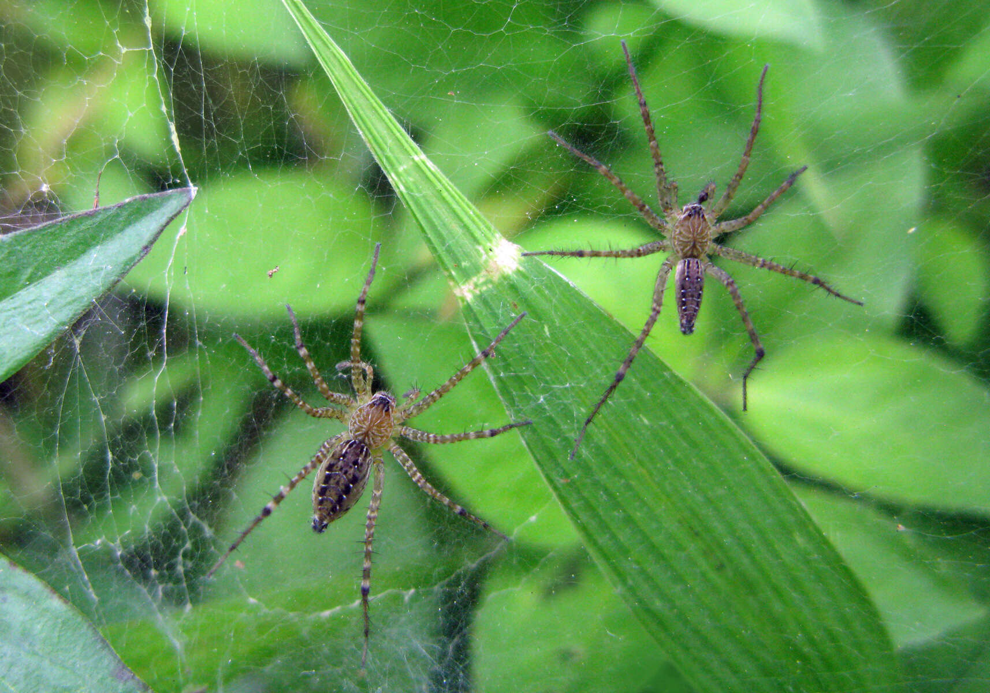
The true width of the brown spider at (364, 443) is 2.7cm.
